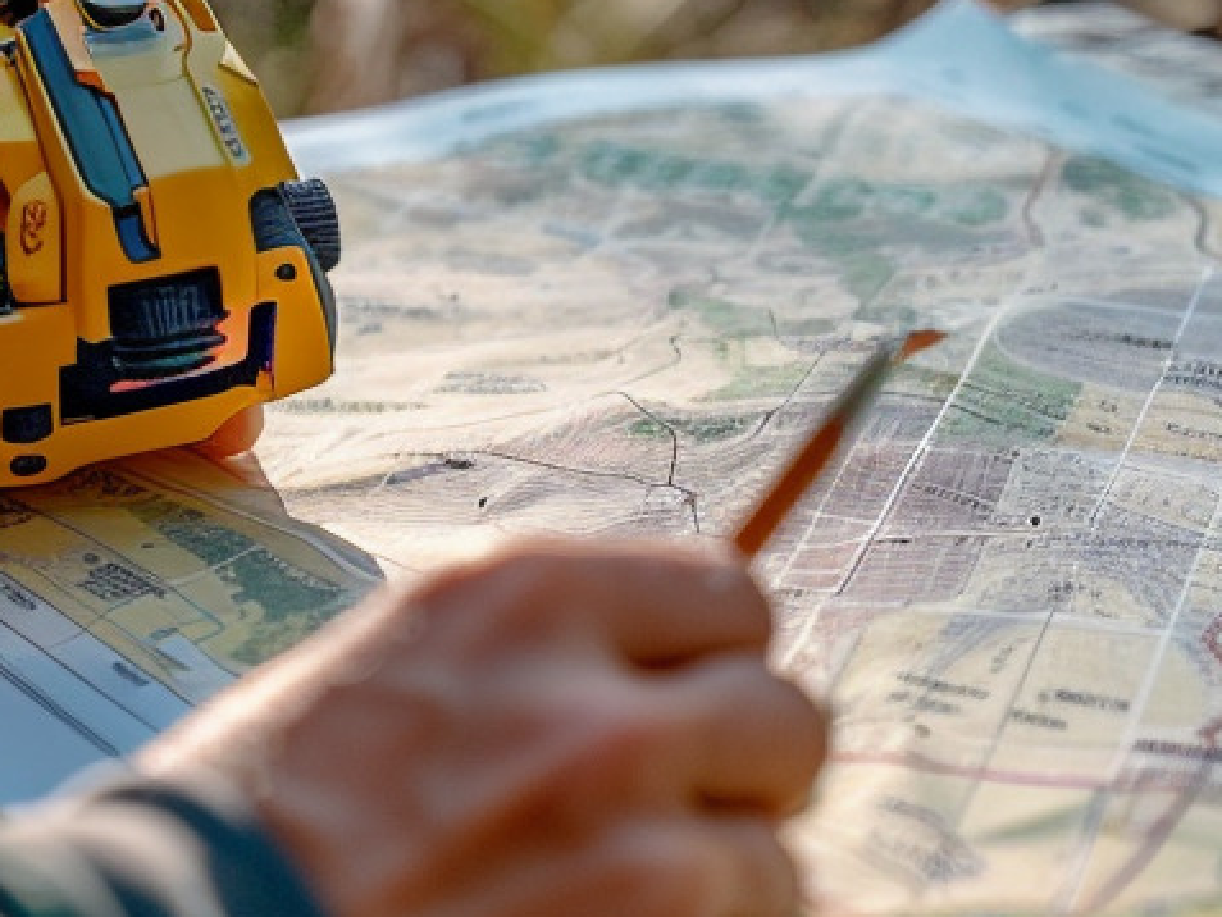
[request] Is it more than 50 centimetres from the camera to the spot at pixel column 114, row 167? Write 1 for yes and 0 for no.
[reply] 1
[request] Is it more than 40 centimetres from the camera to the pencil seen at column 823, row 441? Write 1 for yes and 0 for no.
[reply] 1
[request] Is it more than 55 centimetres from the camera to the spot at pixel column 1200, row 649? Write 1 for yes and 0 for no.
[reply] 1
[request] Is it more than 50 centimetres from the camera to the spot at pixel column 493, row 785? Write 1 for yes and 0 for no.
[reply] 1
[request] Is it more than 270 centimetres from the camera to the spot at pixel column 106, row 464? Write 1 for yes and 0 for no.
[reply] 0
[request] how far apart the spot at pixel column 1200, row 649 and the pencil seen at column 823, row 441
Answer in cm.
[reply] 12.9 centimetres
